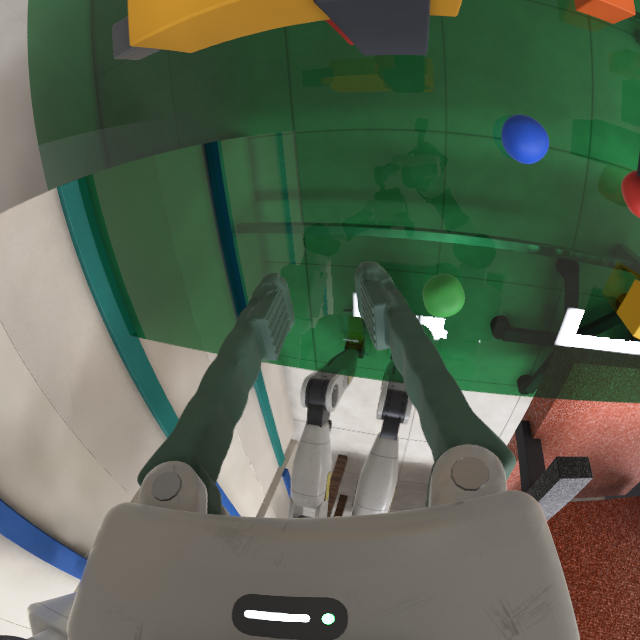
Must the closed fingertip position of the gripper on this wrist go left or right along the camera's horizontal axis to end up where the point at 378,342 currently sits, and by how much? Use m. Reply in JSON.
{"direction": "right", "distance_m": 0.025}

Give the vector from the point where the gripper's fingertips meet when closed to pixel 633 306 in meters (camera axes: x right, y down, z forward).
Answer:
(0.392, -0.003, 0.092)

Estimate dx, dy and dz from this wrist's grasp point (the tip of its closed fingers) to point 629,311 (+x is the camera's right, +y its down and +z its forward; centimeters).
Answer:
(39.1, 0.3, 9.9)

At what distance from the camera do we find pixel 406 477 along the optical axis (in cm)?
189.5

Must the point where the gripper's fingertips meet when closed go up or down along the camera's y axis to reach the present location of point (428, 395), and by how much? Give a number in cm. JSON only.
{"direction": "down", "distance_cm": 3.6}

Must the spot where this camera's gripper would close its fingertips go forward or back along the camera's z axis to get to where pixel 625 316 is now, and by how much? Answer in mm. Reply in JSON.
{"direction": "forward", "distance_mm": 106}

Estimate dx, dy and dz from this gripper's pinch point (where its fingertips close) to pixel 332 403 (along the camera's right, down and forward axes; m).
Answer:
(0.032, 0.241, 0.681)

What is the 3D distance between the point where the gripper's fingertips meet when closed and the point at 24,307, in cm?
55.6

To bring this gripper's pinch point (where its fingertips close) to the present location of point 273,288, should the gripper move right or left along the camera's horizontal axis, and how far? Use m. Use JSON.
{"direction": "left", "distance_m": 0.025}

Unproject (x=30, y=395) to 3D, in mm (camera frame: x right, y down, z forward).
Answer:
(-524, 137, 406)

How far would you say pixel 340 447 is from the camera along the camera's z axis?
1883 mm

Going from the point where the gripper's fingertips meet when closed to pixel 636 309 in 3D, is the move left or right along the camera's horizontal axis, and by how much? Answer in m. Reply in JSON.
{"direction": "right", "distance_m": 0.390}

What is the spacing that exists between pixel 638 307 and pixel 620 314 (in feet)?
0.118

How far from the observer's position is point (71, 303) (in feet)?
1.619

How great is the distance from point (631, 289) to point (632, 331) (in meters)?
0.058

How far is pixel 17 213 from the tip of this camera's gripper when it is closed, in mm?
560

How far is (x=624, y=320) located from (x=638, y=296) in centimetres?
3.8

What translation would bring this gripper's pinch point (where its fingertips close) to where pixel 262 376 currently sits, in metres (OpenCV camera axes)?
(-0.248, 0.255, 1.173)

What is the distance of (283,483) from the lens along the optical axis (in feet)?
5.866

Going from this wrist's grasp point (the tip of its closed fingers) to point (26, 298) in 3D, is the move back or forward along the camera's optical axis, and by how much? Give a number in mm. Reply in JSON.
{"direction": "forward", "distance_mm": 218}
